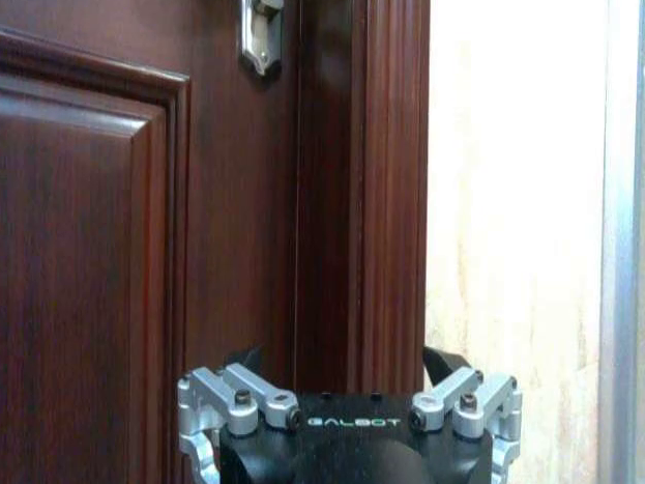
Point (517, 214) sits 45.7 centimetres from the camera.
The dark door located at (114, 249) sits 30.4 centimetres from the camera.
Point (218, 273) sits 34.9 centimetres from the camera.
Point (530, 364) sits 48.5 centimetres from the camera.
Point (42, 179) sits 27.7 centimetres from the camera.
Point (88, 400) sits 29.8 centimetres from the camera.
